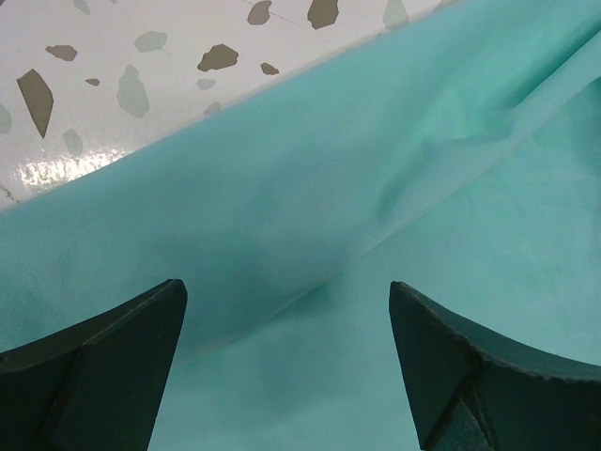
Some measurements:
Would the tool's pointing direction hit within 0.05 meters of the cloth at (430, 160)? Format: JSON
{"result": false}
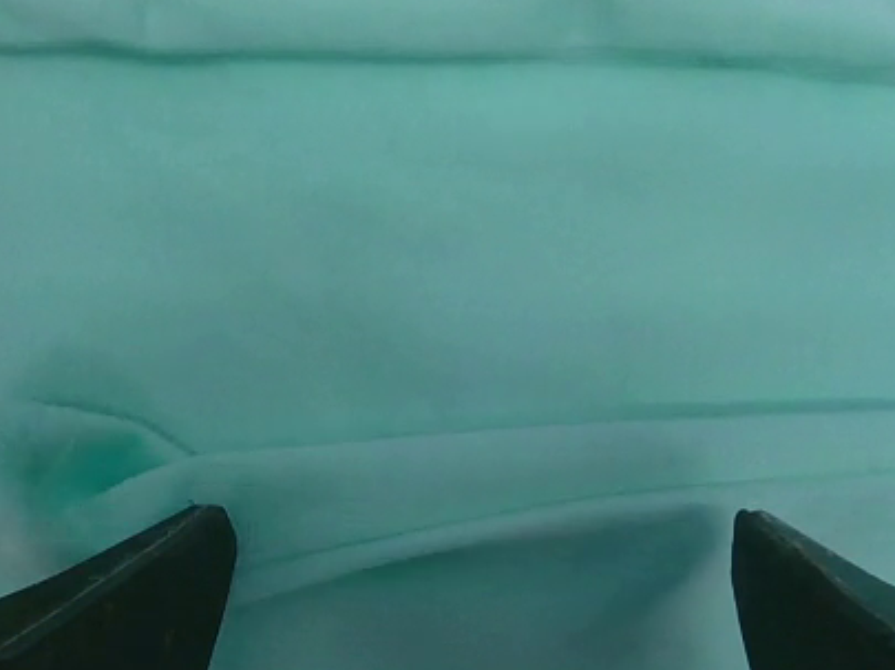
Would the tool's pointing direction hit within 0.047 meters of the cloth at (485, 220)? Format: JSON
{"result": true}
